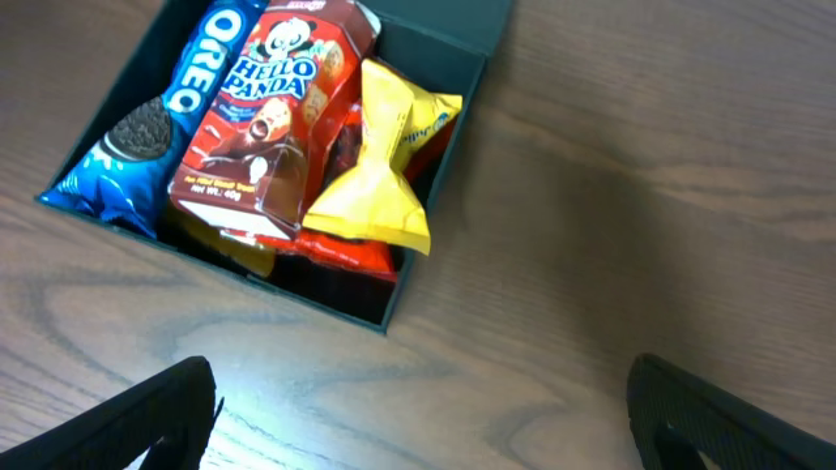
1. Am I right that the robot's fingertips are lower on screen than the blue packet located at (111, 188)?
Yes.
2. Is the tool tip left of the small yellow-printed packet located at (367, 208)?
No.
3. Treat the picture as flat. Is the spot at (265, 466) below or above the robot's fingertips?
Below.
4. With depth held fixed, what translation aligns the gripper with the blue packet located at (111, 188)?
Left: 15.4 cm / up: 0.3 cm.
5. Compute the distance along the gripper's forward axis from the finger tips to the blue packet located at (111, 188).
13.0 cm.
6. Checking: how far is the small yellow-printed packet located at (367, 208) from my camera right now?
21.0 cm.
